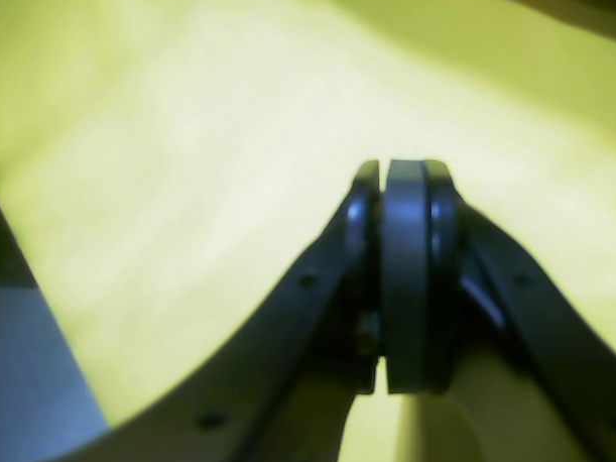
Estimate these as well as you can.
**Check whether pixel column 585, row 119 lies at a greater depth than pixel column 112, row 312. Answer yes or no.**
No.

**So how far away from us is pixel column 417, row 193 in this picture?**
I'd say 3.6 inches.

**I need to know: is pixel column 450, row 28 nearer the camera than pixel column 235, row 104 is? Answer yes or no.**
Yes.

